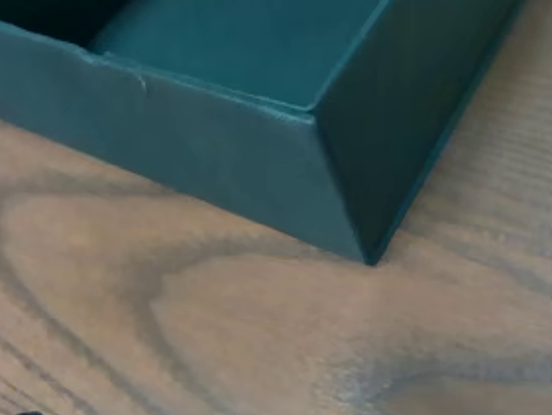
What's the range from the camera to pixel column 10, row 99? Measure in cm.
28.5 centimetres.
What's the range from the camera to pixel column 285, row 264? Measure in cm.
23.4 centimetres.
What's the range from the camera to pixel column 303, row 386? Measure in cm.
20.6 centimetres.
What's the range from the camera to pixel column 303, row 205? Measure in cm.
20.7 centimetres.
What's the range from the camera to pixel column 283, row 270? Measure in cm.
23.3 centimetres.
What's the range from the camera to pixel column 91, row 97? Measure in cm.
23.1 centimetres.
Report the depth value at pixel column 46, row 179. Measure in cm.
29.7 centimetres.
